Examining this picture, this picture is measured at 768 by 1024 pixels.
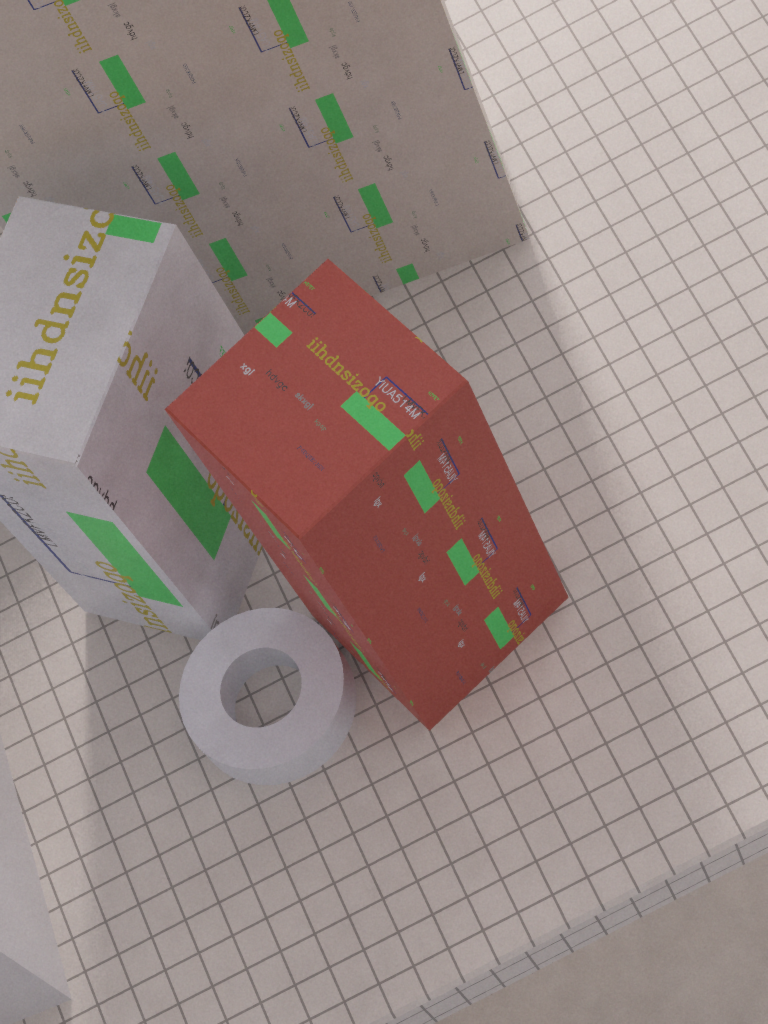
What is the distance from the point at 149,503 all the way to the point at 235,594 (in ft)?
0.317

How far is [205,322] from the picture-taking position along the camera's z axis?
2.883ft

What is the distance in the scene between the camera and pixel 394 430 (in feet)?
2.523

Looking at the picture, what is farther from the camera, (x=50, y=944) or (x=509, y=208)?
(x=509, y=208)

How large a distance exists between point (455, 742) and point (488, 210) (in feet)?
0.701

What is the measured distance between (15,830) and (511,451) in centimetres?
24.0

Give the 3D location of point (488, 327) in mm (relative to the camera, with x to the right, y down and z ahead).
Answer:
(42, -74, 985)

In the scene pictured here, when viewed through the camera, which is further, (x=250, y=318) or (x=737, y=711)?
(x=250, y=318)

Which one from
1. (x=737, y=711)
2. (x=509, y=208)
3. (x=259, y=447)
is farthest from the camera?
(x=509, y=208)

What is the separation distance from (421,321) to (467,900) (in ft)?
0.796

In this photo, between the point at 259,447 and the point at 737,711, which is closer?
the point at 259,447

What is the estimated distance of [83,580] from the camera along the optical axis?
0.935m

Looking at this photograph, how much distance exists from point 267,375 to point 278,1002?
243mm

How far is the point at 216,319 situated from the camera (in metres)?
0.887

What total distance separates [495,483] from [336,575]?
0.070 metres

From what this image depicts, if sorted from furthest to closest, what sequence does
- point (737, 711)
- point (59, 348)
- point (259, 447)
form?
1. point (737, 711)
2. point (59, 348)
3. point (259, 447)

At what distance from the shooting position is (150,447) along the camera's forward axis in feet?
2.816

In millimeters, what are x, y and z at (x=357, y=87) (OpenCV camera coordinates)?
(-10, -153, 884)

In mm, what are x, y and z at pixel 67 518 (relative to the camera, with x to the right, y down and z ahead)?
(-112, 2, 868)

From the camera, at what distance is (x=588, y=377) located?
96.5 centimetres

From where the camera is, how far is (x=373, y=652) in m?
0.855

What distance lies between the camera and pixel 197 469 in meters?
0.898

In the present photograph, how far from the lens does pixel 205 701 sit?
92.6 centimetres
